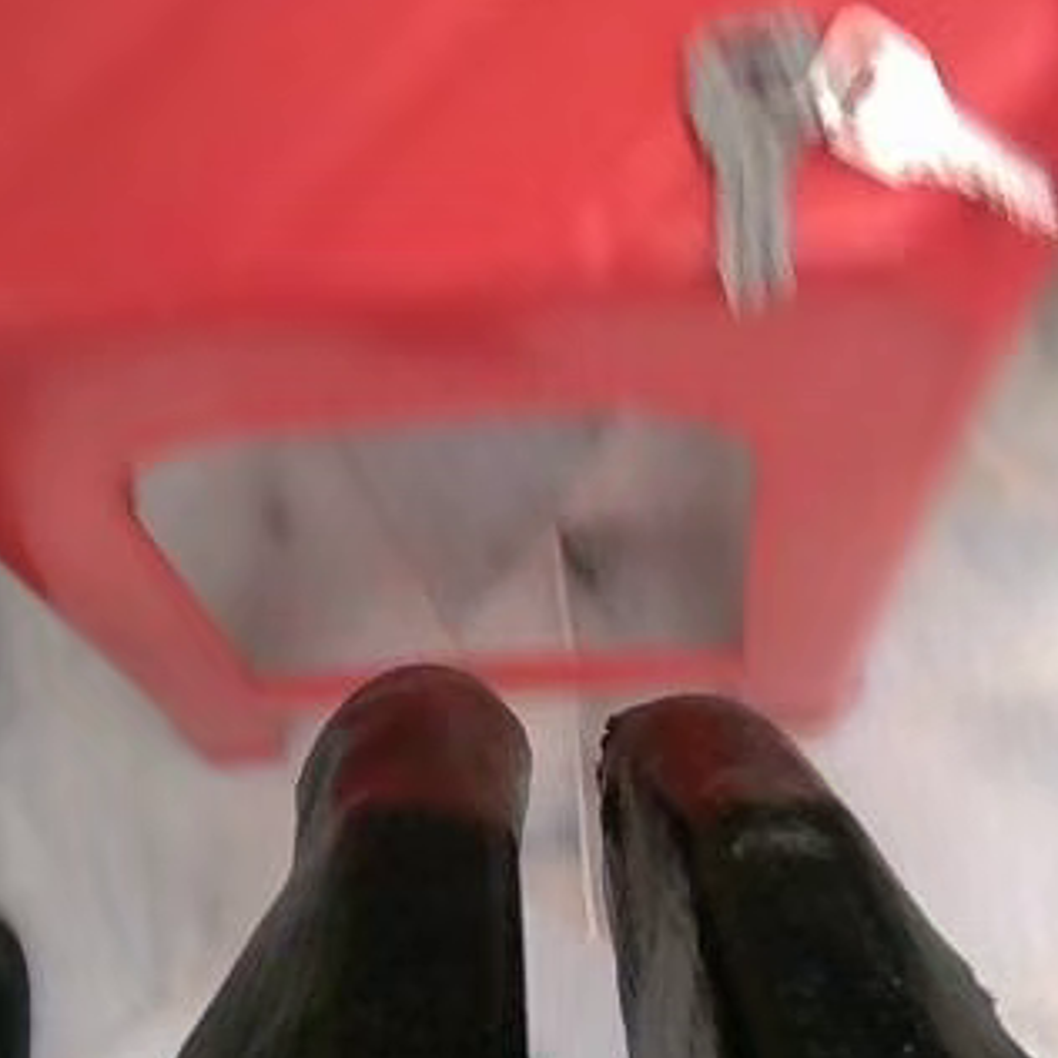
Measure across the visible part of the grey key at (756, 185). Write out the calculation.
Real size ≈ 5.3 cm
Edge pixels: (751, 19), (761, 306)
Apparent size = √((761 − 751)² + (306 − 19)²) = 287 px
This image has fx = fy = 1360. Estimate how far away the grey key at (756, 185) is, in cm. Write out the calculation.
Depth = focal length × real size ÷ apparent size = 1360 × 5.3 ÷ 287 = 25.1 cm
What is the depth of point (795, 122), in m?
0.242
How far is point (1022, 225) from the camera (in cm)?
24.7
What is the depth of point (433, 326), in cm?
25.8
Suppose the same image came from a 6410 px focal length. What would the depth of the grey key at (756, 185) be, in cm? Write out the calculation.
Depth = focal length × real size ÷ apparent size = 6410 × 5.3 ÷ 287 = 118.4 cm
